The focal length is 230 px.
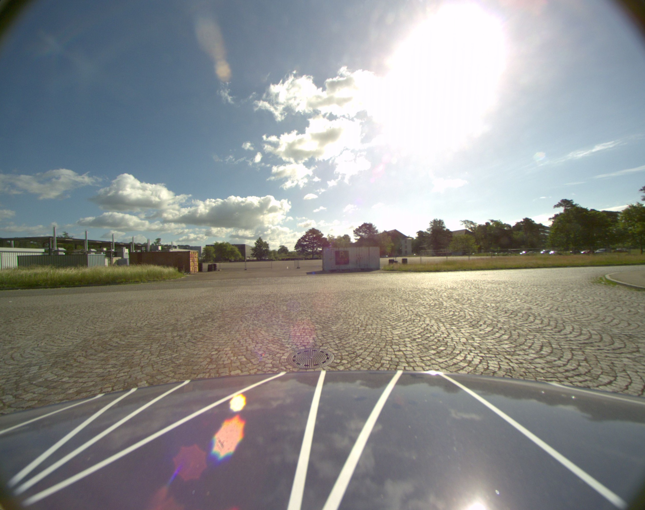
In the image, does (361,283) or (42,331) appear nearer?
(42,331)

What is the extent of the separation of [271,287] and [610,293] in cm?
1513

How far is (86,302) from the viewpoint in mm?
9661

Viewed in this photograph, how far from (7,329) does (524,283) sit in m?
20.4

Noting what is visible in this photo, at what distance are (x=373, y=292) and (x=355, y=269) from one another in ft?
47.0

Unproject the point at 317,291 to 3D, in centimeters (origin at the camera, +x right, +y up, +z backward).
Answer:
(-31, -162, -1087)

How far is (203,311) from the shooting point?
24.1 feet

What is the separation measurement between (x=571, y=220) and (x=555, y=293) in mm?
65869

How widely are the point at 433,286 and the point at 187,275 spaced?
23373 mm

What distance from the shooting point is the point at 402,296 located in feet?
29.7

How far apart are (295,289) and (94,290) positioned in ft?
40.8

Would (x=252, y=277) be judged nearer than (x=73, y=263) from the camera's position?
Yes

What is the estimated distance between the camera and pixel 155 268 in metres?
20.1

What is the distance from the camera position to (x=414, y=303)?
7659mm

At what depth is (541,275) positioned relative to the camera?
645 inches

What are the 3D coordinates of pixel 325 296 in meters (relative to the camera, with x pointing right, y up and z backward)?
(0.09, -1.62, -9.40)

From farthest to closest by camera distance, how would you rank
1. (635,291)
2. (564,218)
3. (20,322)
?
(564,218) → (635,291) → (20,322)

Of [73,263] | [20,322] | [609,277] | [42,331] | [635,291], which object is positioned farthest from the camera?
[73,263]

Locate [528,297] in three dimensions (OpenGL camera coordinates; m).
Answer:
(7.53, -1.47, -8.34)

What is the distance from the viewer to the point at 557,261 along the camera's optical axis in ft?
87.6

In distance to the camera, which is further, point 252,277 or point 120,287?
point 252,277

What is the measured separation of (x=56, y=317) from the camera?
282 inches

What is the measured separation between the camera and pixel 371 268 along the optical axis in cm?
2476
